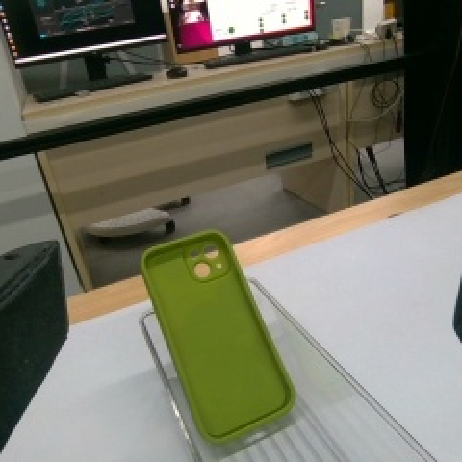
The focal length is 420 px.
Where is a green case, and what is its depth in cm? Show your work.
Location: (237, 385)
Edges: (183, 238), (253, 430)
Size in the image = sqrt((253 - 183)^2 + (430 - 238)^2) = 204 px
Physical size: about 15.4 cm
Depth = focal length * physical size / size in the image = 420 * 15.4 / 204 = 31.7 cm
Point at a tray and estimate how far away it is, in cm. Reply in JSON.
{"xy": [337, 428], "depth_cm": 29.4}
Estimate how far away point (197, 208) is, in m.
2.239
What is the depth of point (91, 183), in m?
1.435
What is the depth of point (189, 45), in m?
1.728
